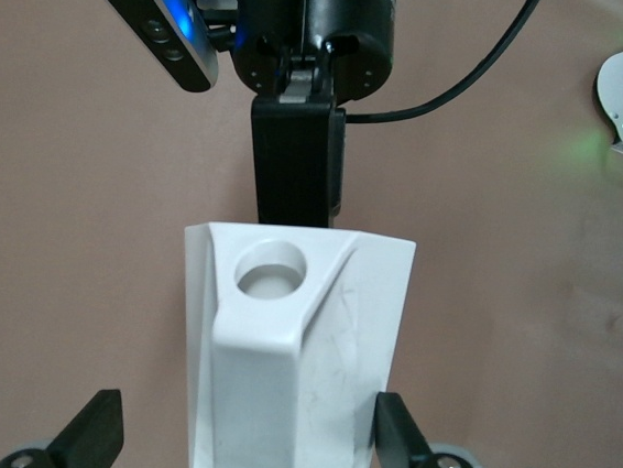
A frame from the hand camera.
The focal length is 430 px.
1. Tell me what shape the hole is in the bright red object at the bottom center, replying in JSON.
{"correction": "the object at the bottom center is white, not red", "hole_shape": "round"}
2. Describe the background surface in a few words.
A plain, brownish-pink surface
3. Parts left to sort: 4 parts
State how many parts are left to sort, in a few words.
4 parts
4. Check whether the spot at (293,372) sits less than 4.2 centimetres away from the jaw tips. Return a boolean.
False
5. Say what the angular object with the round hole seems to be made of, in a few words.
Smooth, hard plastic
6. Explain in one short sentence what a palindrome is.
A palindrome is a word or phrase that reads the same forwards and backwards.
